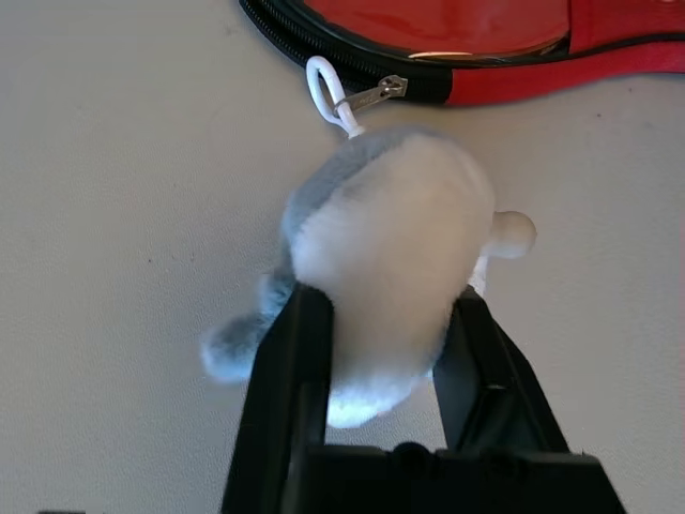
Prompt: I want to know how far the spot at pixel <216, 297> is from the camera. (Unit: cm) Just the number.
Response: 15

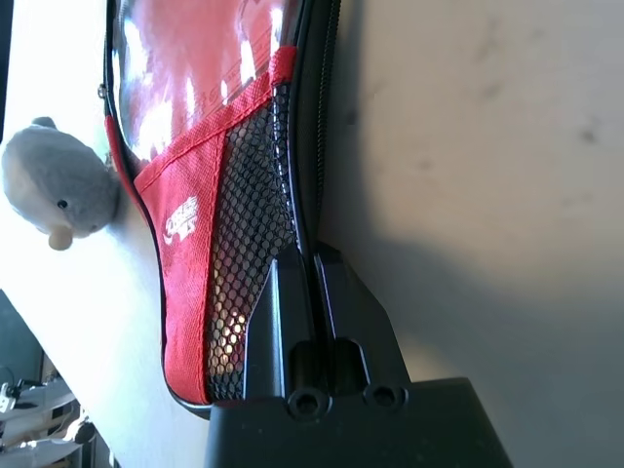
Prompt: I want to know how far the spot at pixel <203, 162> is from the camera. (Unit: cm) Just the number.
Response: 17

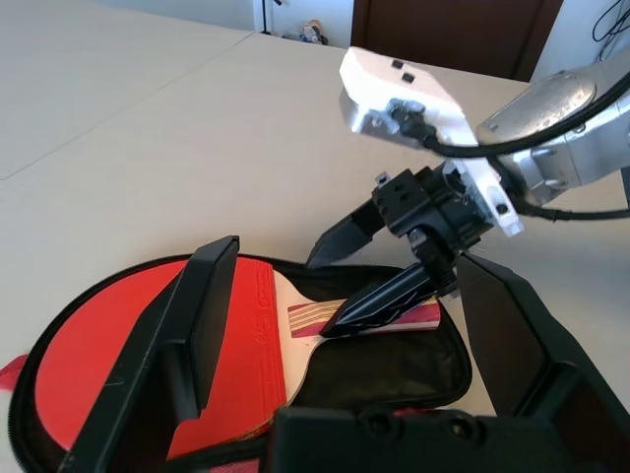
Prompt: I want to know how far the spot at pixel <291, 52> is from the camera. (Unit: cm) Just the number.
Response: 67

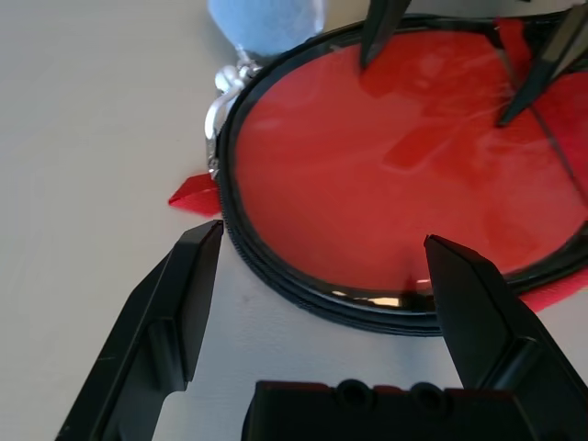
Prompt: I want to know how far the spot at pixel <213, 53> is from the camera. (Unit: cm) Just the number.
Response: 24

